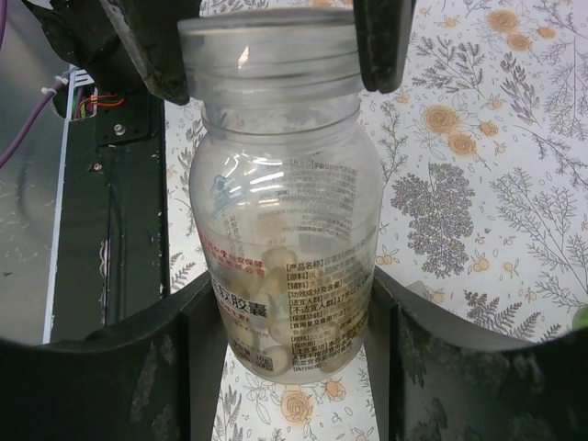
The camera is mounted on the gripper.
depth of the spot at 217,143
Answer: ~0.081 m
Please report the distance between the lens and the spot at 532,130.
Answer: ~0.413 m
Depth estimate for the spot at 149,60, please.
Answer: ~0.071 m
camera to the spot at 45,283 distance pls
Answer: ~0.394 m
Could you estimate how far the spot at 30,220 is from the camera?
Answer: ~0.424 m
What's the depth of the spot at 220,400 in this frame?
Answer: ~0.340 m
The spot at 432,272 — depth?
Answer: ~0.365 m
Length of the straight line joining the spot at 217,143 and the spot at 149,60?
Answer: ~0.021 m
